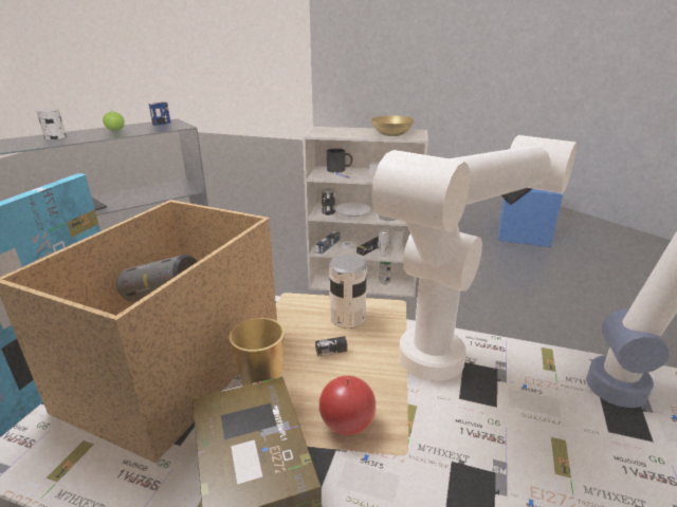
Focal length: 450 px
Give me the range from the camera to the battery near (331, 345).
74.4 cm

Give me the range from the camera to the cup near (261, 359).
60.0 cm

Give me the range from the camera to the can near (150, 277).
65.1 cm

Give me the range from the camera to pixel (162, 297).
52.9 cm

